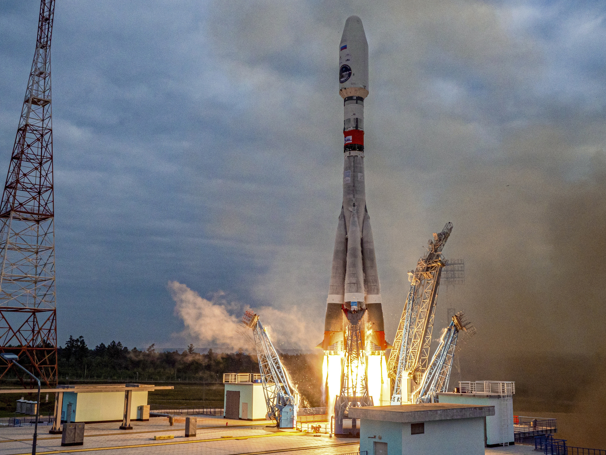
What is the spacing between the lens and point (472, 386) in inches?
1868

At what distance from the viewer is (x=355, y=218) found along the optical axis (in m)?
45.8

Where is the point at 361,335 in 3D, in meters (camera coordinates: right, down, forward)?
(4.43, 8.07, 39.61)

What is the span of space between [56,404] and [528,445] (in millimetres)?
30801

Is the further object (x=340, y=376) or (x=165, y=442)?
(x=340, y=376)

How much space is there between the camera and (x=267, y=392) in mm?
42085

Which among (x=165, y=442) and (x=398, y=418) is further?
(x=165, y=442)

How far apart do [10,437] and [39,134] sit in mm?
29308

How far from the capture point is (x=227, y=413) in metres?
47.8

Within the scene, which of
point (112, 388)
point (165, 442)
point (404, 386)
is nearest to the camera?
point (165, 442)

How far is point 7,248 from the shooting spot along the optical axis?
49.6 m

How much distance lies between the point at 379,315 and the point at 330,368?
6304mm

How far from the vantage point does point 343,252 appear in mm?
46084

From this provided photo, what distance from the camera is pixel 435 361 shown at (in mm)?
40961

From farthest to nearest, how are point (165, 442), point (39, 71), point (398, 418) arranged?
1. point (39, 71)
2. point (165, 442)
3. point (398, 418)

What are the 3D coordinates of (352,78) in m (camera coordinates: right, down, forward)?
(4.42, -13.18, 46.91)

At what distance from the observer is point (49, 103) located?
5367 cm

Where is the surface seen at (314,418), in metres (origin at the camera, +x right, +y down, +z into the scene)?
(1.06, 16.78, 46.69)

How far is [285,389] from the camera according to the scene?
40738 mm

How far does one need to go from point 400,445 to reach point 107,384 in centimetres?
5659

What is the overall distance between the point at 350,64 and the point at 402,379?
28145mm

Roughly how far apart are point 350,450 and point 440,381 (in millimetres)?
14482

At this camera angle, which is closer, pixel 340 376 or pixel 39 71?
pixel 340 376
